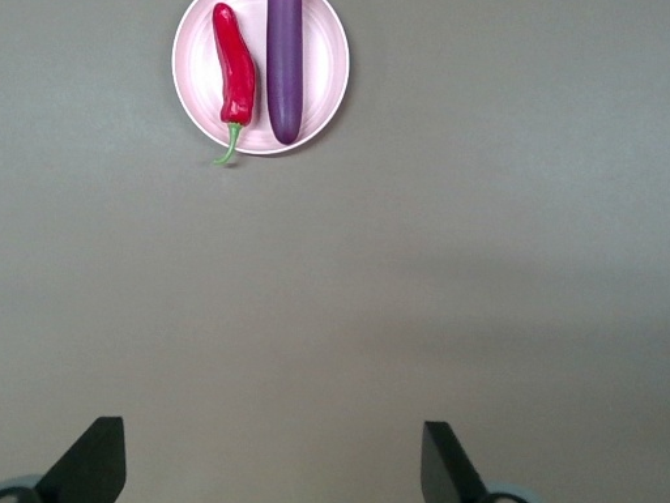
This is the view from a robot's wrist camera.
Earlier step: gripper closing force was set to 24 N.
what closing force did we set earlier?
The closing force was set to 24 N.
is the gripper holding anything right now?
No, there's nothing between the gripper fingers.
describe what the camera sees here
A gripper's two dark fingers are at the bottom edge over a plain grey surface, with a pink plate at the top holding a red chili pepper and a long purple eggplant.
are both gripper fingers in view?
Yes, both partly visible
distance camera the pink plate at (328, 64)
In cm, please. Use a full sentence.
From the lens, the pink plate at (328, 64) is about 57.8 centimetres away.
